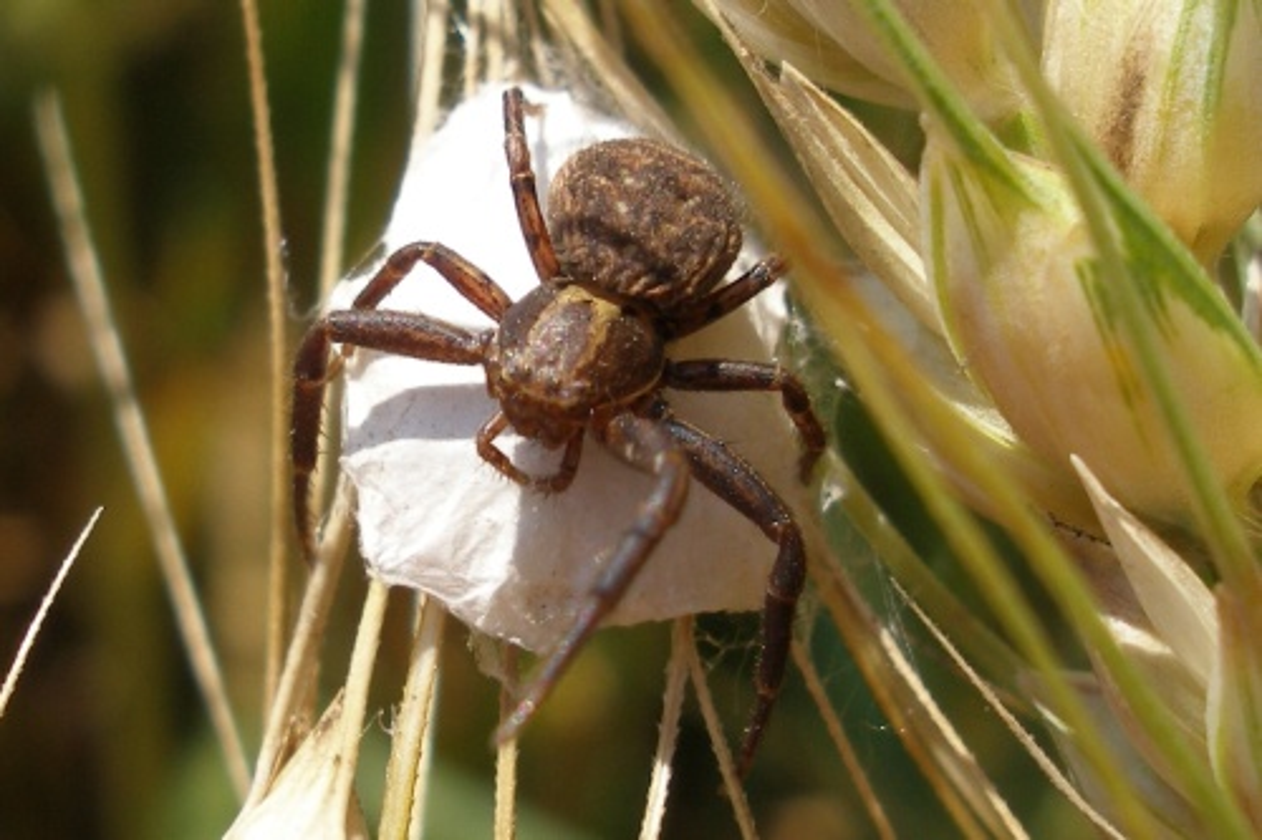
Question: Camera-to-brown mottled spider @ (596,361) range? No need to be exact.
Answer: 8 cm

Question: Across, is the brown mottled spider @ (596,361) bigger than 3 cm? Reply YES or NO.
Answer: NO

